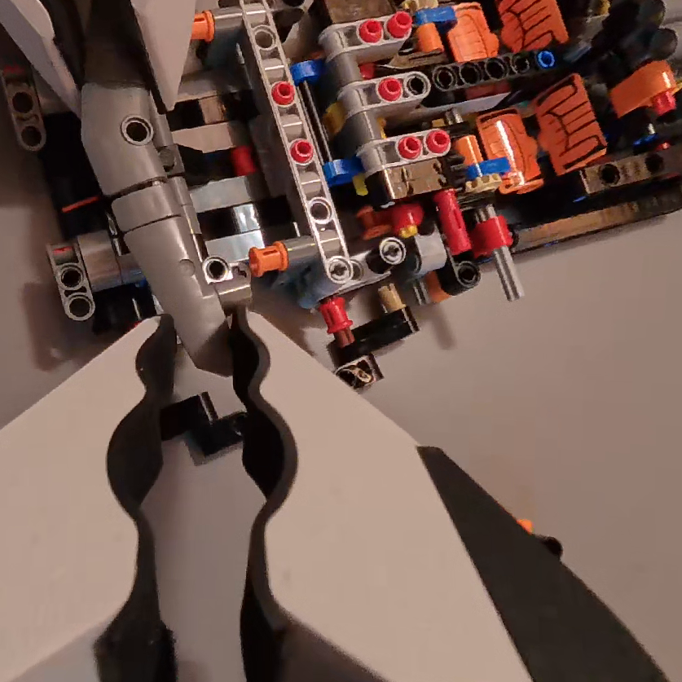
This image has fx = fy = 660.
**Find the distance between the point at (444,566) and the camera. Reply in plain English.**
Seen from the camera, the point at (444,566) lies at a depth of 79 mm.

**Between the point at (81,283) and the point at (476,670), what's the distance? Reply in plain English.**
Measured in 3D, the distance from the point at (81,283) to the point at (476,670) is 126 mm.

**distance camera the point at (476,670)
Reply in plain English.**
The depth at the point at (476,670) is 68 mm.

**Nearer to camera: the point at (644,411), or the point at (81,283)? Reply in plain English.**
Between the point at (644,411) and the point at (81,283), the one more in the foreground is the point at (81,283).

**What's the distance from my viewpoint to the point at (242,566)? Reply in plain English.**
Relative to the camera, the point at (242,566) sits at a depth of 171 mm.

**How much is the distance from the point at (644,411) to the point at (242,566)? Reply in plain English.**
Between the point at (644,411) and the point at (242,566), the distance is 137 mm.

